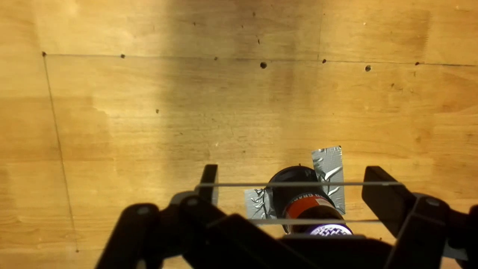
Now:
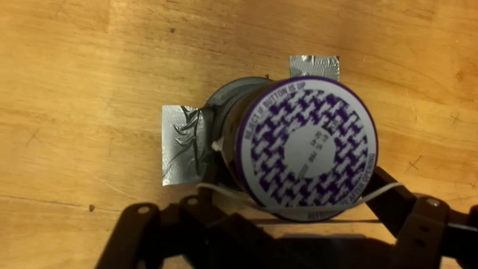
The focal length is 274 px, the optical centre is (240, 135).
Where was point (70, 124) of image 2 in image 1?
hidden
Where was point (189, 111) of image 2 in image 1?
[258, 190]
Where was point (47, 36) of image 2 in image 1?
[180, 168]
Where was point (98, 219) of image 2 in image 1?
hidden
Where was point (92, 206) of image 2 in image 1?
hidden
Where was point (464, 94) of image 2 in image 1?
[421, 150]
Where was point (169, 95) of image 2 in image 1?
[247, 184]
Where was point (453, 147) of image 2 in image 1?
[415, 181]
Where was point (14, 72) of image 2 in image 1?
[167, 189]
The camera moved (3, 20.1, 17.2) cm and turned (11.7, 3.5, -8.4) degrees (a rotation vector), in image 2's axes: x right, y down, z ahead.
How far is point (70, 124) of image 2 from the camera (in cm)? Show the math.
In image 1: hidden, so can't triangulate
Depth by eye ≈ 23.5 cm
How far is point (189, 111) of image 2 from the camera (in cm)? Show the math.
In image 1: (258, 190)
Lens distortion: small
Without the rotation = (258, 190) rotated by (-11.7, -3.5, 8.4) degrees = (229, 252)
Disparity in y = 252 − 111 = 141 px
Pixels from centre = 252 − 135 = 117 px
Depth = (focal length × move down − pixels from centre × move ahead) / disparity = (274 × 20.1 − 117 × 17.2) / 141 = (5507.4 − 2012.4) / 141 = 3495 / 141 = 24.8 cm
